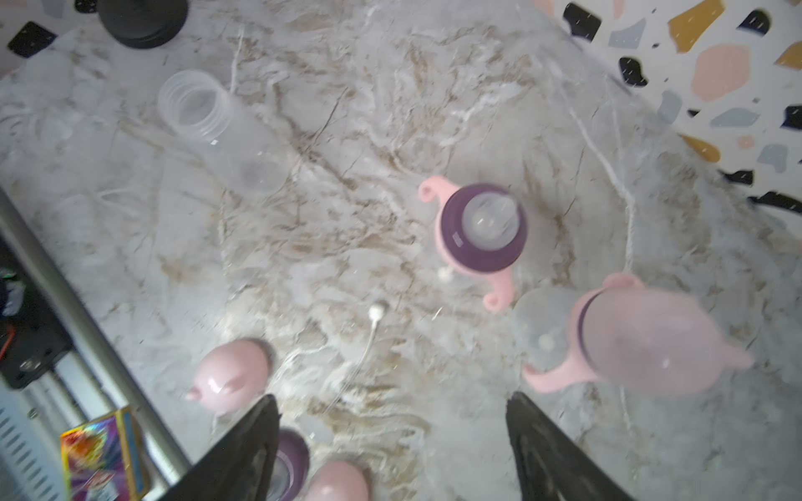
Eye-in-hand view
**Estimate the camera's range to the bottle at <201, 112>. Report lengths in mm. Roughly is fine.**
243mm

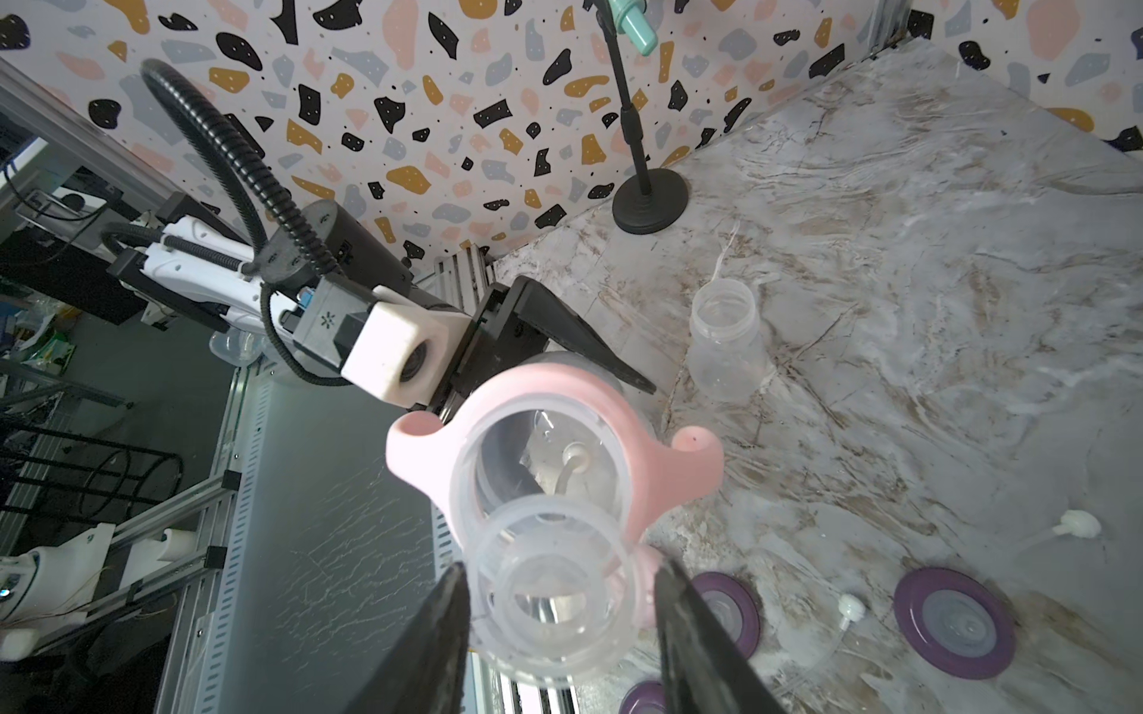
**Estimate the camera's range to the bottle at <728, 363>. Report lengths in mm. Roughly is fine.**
383mm

